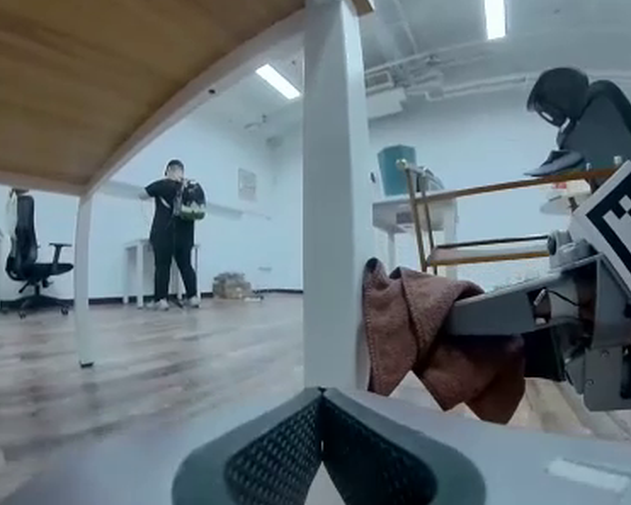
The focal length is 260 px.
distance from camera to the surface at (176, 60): 13.7 in.
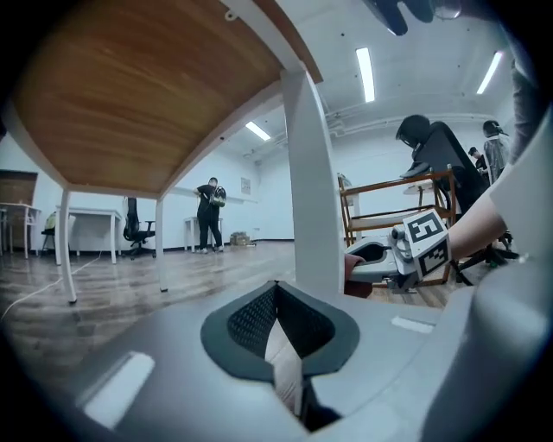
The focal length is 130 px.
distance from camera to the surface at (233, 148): 156.4 in.
